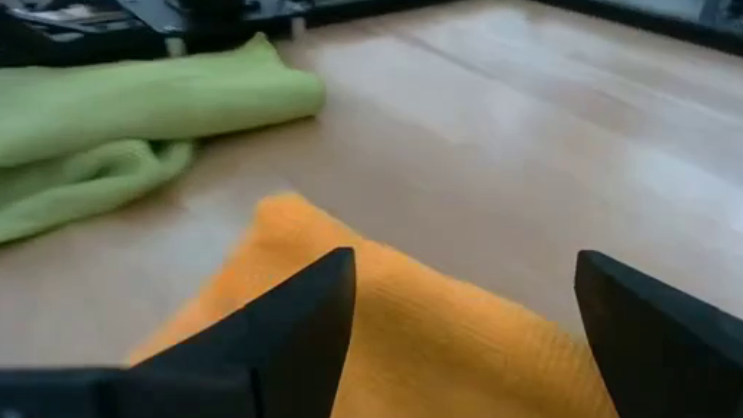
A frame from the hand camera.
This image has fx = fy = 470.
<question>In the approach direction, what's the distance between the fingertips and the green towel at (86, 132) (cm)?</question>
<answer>10.3</answer>
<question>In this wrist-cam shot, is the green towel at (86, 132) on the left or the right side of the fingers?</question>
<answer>left</answer>
